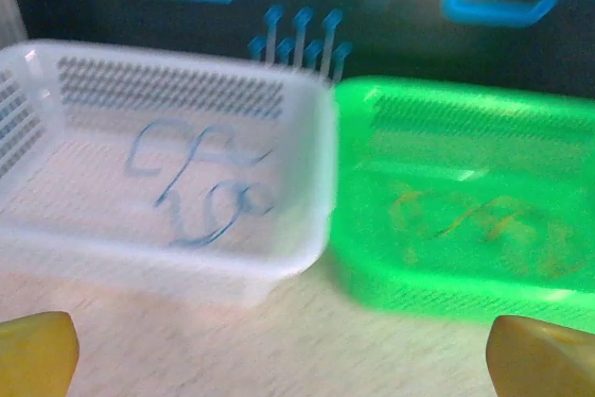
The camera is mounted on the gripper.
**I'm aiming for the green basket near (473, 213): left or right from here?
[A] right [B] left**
[A]

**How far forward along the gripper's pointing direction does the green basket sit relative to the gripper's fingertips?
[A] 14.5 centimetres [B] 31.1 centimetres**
[B]

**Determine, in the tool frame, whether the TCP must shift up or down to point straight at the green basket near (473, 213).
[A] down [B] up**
[A]

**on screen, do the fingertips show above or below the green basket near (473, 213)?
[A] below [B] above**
[A]

